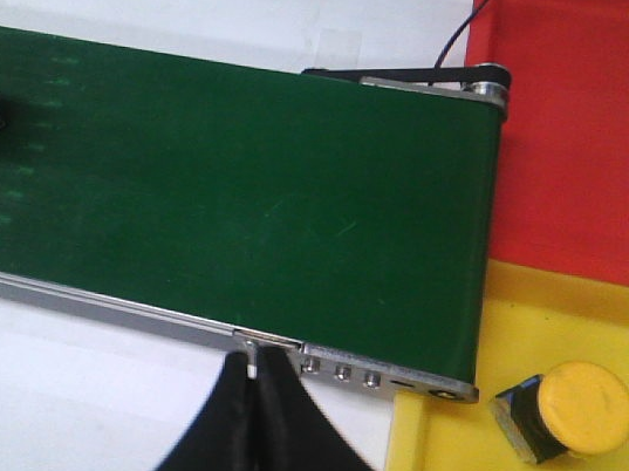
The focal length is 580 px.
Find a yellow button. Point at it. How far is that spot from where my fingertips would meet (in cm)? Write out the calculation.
Where the fingertips would meet: pixel (264, 396), depth ≈ 11.7 cm
Yellow button: pixel (571, 410), depth ≈ 24.2 cm
Ahead = object depth - fingertip depth = 24.2 - 11.7 = 12.5 cm
Right of the fingertips ≈ 13.1 cm
Down from the fingertips ≈ 4.0 cm
Distance = √(ahead² + right² + down²) = √(12.5² + 13.1² + 4.0²) = 18.5 cm
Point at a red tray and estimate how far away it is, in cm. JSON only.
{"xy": [571, 124], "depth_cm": 37.9}
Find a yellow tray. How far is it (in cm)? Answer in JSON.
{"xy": [534, 334], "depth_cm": 32.8}
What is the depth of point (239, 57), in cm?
41.8
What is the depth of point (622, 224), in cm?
35.1
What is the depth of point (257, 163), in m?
0.31
